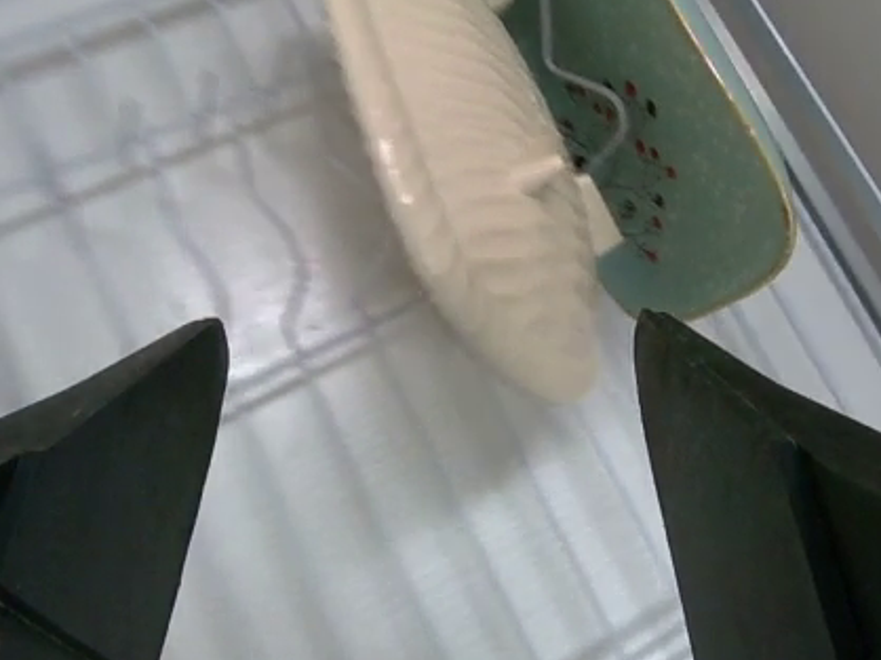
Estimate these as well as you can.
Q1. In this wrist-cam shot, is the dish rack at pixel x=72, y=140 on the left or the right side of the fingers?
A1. Left.

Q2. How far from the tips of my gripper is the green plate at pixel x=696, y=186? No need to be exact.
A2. About 0.14 meters.

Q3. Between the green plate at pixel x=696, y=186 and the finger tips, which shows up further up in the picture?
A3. The green plate at pixel x=696, y=186.

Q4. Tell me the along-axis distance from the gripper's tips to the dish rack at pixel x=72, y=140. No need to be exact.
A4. About 0.19 meters.

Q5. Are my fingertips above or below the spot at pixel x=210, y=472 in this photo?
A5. Above.

